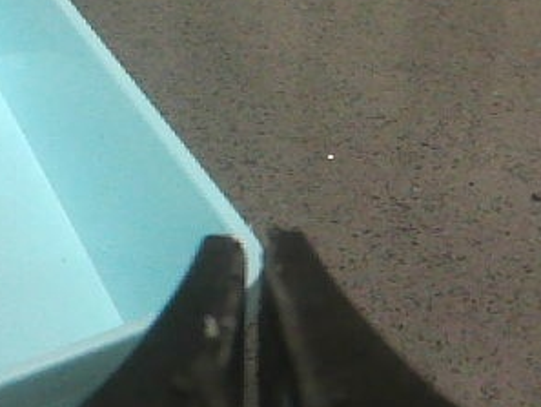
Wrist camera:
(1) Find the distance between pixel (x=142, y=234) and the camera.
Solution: ~276 millimetres
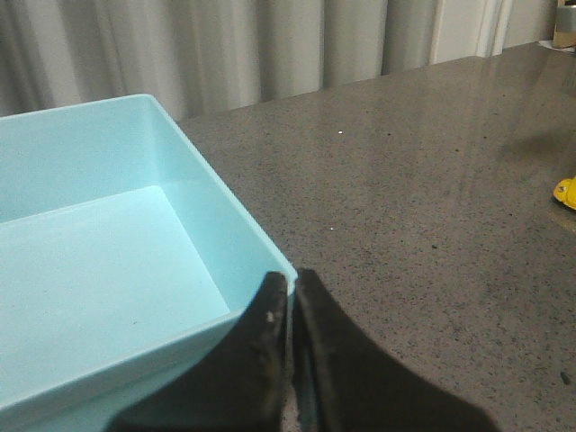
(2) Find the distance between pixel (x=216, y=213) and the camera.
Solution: ~281 millimetres
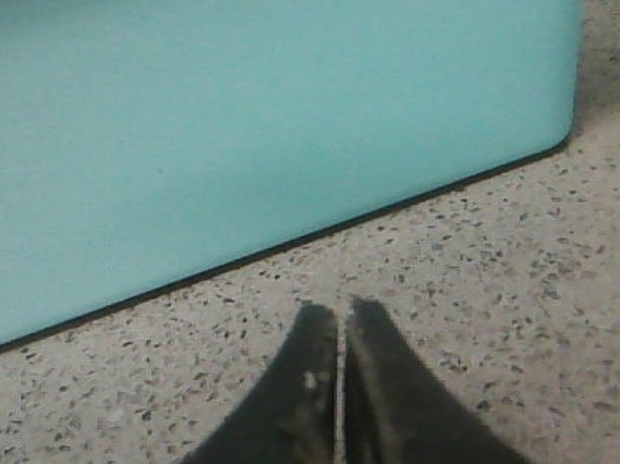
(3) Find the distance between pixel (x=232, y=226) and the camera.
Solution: ~192 millimetres
